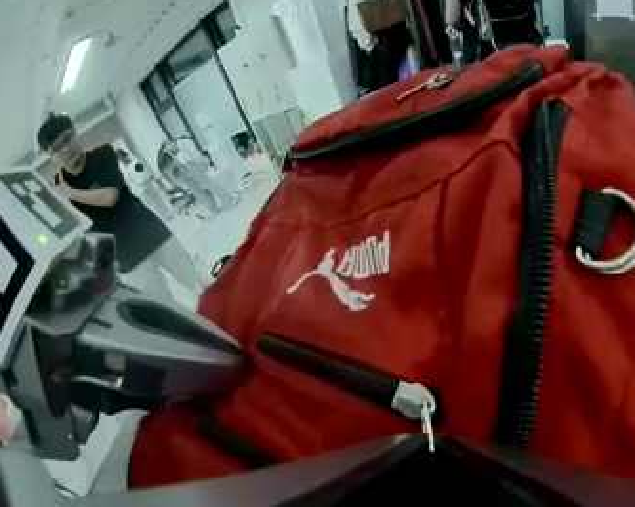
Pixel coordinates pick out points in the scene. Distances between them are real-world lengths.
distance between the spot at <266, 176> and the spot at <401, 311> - 168.2 in
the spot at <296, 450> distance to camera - 5.4 in
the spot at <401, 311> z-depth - 5.0 in
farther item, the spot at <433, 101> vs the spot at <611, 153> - The spot at <433, 101>
